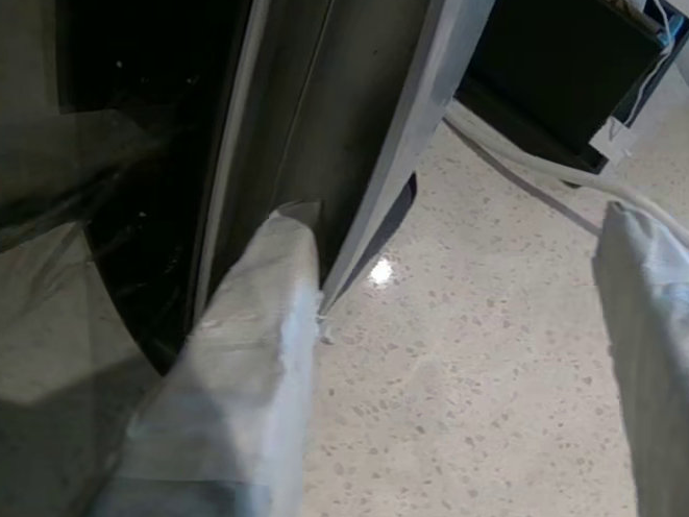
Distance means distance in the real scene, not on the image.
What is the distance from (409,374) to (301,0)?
0.194m

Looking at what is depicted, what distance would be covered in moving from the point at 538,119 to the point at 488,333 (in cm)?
14.3

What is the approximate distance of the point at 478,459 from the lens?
0.269 m

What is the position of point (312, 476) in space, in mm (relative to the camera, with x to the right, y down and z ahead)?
(-12, 80, 246)

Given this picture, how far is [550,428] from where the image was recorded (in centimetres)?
28.7

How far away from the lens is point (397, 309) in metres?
0.299

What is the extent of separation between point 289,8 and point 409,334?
0.640 ft

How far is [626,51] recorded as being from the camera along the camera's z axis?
0.329 meters

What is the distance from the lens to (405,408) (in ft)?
0.895

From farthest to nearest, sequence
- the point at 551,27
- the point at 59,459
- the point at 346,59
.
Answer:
the point at 551,27
the point at 59,459
the point at 346,59

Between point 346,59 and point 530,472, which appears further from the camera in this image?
point 530,472

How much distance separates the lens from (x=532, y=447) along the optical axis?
27.9 cm

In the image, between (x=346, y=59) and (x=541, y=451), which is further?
(x=541, y=451)

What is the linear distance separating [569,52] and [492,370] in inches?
6.93

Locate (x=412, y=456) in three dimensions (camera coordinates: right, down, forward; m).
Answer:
(0.027, 0.078, 0.262)

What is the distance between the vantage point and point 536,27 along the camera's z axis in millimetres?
347

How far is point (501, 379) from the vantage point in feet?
0.964

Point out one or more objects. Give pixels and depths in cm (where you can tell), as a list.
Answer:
- silver handle [440,64]
- dark box [559,63]: 35.3 cm
